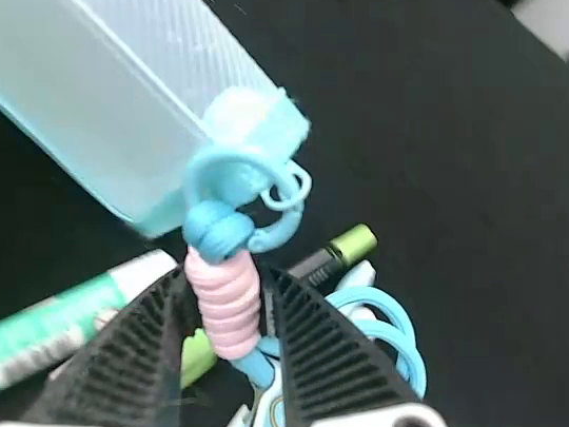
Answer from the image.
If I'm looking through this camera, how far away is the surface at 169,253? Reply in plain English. That's 196 millimeters.
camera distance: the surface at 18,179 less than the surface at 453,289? Yes
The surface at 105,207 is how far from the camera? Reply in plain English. Roughly 194 millimeters.
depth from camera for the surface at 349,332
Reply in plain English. Estimated at 104 millimeters.
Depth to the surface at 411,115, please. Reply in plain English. About 291 millimeters from the camera.
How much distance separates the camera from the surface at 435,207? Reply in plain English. Its depth is about 268 millimeters.
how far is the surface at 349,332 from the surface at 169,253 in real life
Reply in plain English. About 112 millimeters, straight-line.
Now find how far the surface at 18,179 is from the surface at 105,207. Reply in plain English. 34 millimeters
